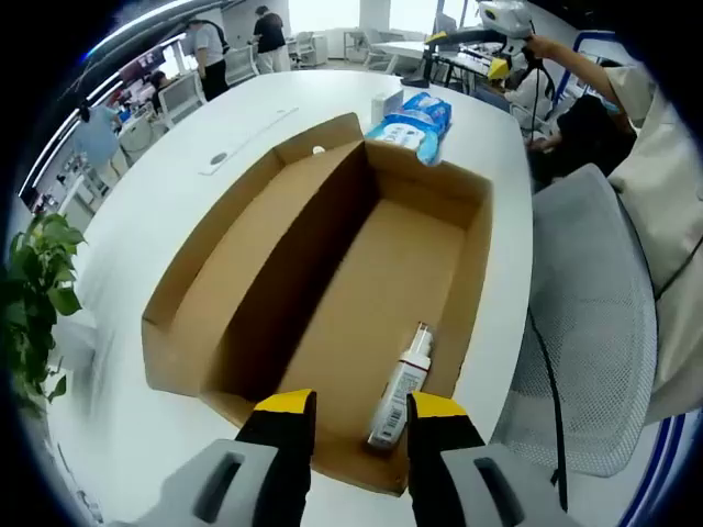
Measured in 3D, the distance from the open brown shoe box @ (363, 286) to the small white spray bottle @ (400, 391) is 116 millimeters.
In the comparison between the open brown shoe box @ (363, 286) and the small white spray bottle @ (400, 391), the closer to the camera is the small white spray bottle.
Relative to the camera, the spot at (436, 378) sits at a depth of 165 millimeters.
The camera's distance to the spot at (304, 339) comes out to 223 millimeters.
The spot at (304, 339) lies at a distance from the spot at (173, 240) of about 287 millimeters.
